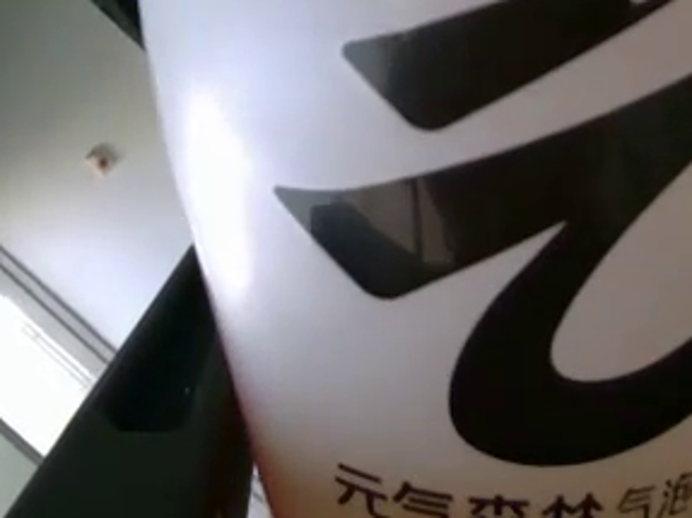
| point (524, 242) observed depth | 0.059 m |
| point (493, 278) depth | 0.061 m |
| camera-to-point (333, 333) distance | 0.068 m |
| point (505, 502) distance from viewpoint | 0.073 m |
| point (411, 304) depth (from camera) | 0.063 m |
